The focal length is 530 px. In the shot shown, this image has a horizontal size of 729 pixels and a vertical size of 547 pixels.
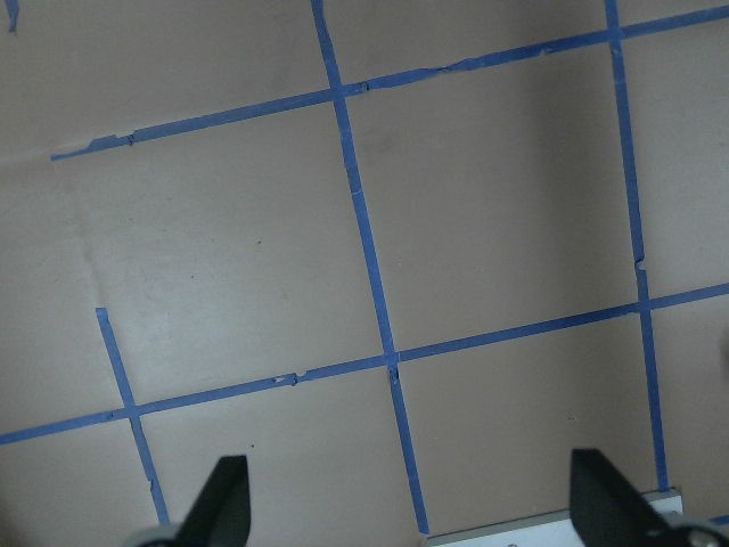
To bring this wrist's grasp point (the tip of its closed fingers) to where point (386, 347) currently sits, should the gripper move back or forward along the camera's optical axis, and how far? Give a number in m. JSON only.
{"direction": "forward", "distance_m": 0.329}

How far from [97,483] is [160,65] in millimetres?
392

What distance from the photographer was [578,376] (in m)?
0.499

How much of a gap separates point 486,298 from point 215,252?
24.7 centimetres

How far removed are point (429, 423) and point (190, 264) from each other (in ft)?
0.871

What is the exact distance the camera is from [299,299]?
1.571 feet

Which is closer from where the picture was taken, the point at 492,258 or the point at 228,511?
the point at 228,511

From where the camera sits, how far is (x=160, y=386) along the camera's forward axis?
49.2cm

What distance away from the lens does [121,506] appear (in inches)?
20.21

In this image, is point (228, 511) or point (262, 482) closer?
point (228, 511)

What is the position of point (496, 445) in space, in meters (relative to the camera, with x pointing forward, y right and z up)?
(0.510, 0.124, -0.165)

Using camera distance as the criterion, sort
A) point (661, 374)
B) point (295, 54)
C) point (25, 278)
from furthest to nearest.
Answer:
point (661, 374), point (25, 278), point (295, 54)

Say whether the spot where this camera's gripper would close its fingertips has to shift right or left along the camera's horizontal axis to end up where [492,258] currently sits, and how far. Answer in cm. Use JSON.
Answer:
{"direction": "right", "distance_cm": 10.1}

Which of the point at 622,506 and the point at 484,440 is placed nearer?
the point at 622,506

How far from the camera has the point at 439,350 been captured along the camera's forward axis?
491 millimetres

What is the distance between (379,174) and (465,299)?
0.446 ft

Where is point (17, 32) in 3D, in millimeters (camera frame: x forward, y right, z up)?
(432, -288, 198)

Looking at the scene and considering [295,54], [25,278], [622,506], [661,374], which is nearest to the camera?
[622,506]

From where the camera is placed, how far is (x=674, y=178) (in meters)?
0.466

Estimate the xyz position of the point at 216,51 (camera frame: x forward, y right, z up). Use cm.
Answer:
(43.9, -12.4, 18.4)

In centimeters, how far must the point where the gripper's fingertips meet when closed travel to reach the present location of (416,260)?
32.4

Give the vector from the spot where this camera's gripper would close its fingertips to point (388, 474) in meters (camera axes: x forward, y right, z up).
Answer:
(0.353, 0.010, -0.137)

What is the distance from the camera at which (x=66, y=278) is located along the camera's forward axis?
0.471 m

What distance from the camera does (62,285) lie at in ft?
1.549

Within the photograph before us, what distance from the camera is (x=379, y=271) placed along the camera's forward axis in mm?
476

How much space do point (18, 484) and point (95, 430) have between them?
9.8 cm

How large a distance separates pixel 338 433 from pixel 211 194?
0.821ft
